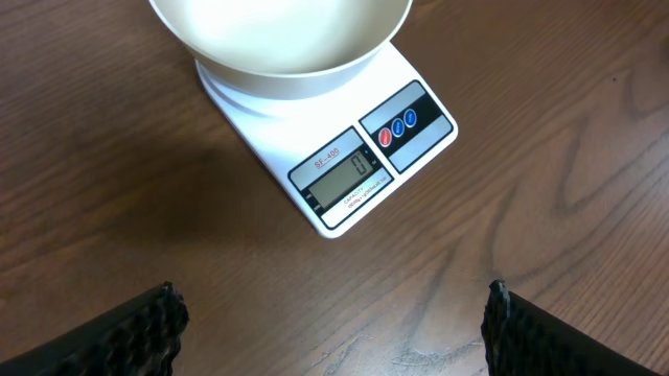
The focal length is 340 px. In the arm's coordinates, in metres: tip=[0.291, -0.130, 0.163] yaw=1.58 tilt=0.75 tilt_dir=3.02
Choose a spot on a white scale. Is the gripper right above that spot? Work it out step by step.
White scale: pixel (342, 142)
Spot straight below the gripper: (308, 293)
Offset right in the image ≈ 0.022 m
Offset up in the image ≈ 0.117 m
Image right, in the arm's axes = (cos(yaw), sin(yaw)) = (cos(1.58), sin(1.58)) = (-0.009, 1.000)
Image up, in the arm's axes = (-sin(yaw), cos(yaw)) = (-1.000, -0.009)
Move = offset right * image right + offset up * image up = 0.022 * (-0.009, 1.000) + 0.117 * (-1.000, -0.009) = (-0.117, 0.021) m
New position = tip + move = (0.291, -0.130) + (-0.117, 0.021) = (0.174, -0.109) m
Length of the move = sqrt((-0.117)^2 + 0.021^2) = 0.119 m
Lined up (within 0.02 m)? 0.119 >= 0.02, so no
